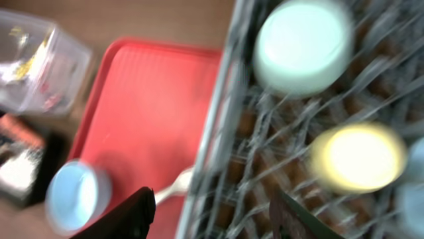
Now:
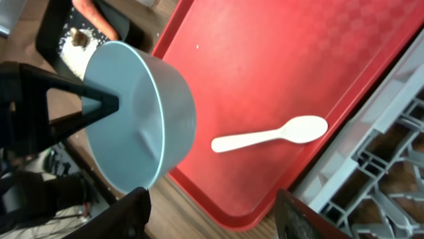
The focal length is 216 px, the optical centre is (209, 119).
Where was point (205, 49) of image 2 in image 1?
[111, 137]
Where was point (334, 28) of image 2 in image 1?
[188, 103]
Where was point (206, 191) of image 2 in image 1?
out of view
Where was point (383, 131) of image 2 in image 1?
[197, 171]
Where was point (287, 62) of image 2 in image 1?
[166, 133]
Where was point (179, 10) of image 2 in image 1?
[86, 113]
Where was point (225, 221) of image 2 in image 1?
out of view
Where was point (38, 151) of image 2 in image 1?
out of view
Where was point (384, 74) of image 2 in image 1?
hidden
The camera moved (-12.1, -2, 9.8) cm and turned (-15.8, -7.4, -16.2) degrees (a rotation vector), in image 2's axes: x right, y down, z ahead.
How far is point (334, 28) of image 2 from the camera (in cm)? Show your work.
In image 1: (188, 103)
Lens distortion: small
With the camera's turn undone = (188, 103) rotated by (15.8, 7.4, 16.2) degrees = (230, 39)
Disparity in x = 230 - 334 = -104 px
Pixels from centre = 230 - 209 = 21 px
Depth = (focal length × move right - pixels from centre × move ahead) / disparity = (216 × (-12.1) - 21 × 9.8) / (-104) = (-2613.6 - 205.8) / (-104) = -2819.4 / (-104) = 27.1 cm
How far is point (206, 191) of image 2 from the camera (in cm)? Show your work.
In image 1: out of view, so can't triangulate
Depth by eye ≈ 33.6 cm
